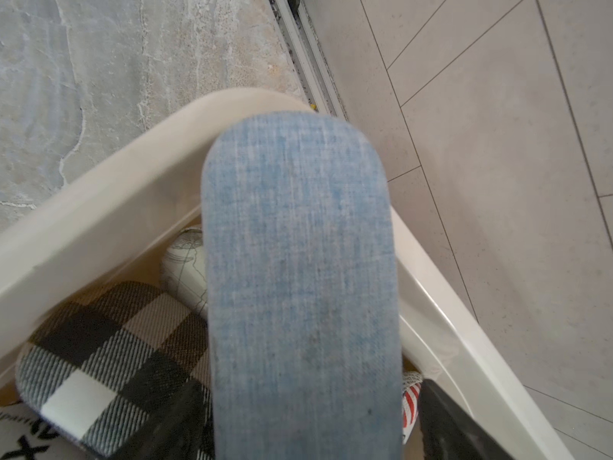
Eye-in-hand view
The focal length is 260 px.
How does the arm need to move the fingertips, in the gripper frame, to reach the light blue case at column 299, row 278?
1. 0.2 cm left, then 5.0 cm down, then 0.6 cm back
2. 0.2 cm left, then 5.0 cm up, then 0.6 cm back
2. 0.2 cm left, then 5.0 cm up, then 0.6 cm back
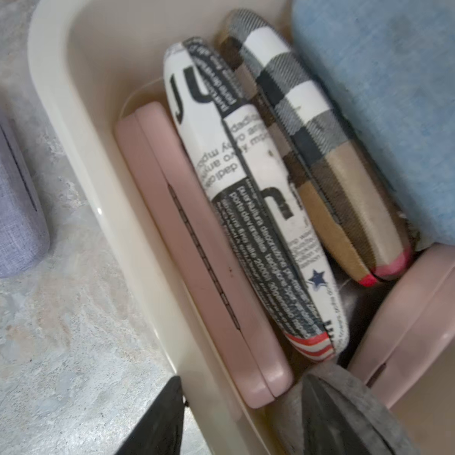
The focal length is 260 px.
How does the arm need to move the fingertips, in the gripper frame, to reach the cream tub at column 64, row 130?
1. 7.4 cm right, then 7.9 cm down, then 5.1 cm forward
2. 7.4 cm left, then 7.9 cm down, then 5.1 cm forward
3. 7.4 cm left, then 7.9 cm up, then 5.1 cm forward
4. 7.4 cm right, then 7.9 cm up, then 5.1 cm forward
3. 7.4 cm left, then 7.9 cm up, then 5.1 cm forward
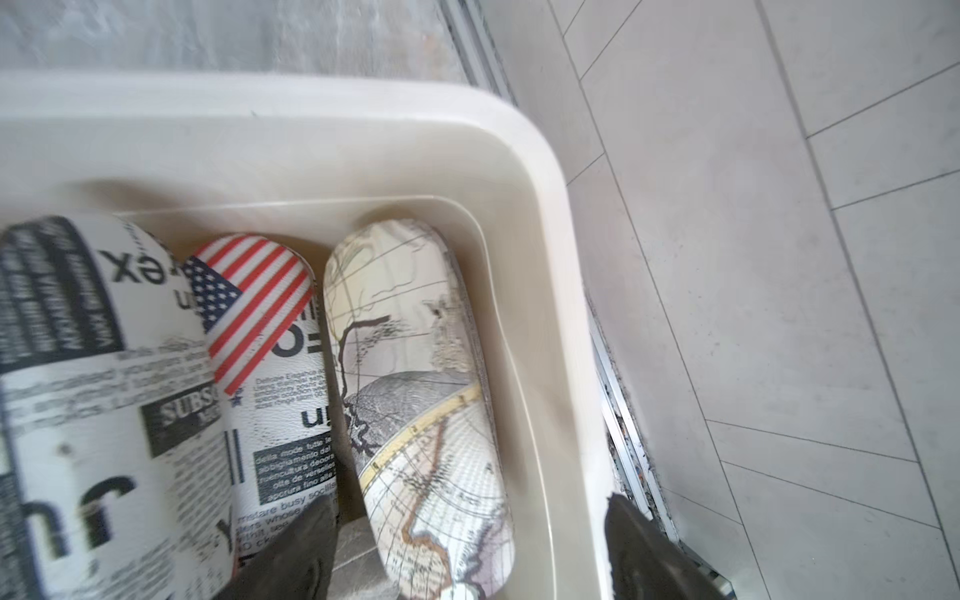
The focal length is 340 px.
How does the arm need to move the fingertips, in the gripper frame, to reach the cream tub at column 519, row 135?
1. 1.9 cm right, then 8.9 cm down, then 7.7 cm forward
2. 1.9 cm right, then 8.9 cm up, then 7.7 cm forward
2. 1.9 cm right, then 8.9 cm up, then 7.7 cm forward
